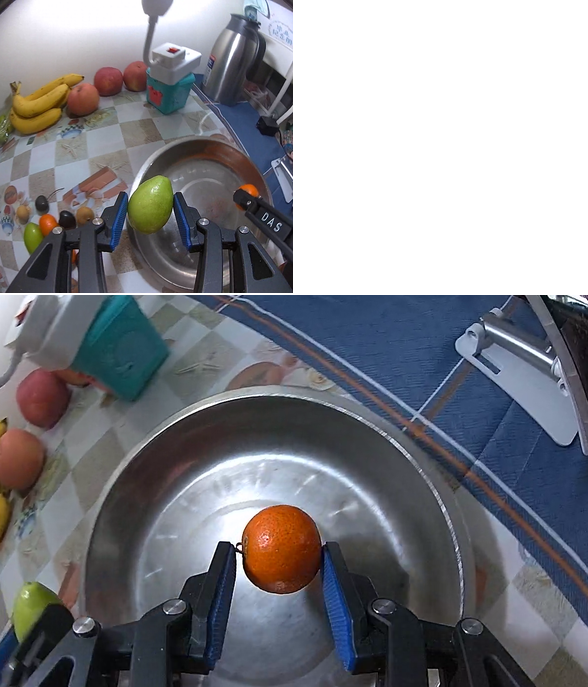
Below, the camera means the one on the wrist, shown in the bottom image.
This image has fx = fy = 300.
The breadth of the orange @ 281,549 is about thirty-two millimetres.
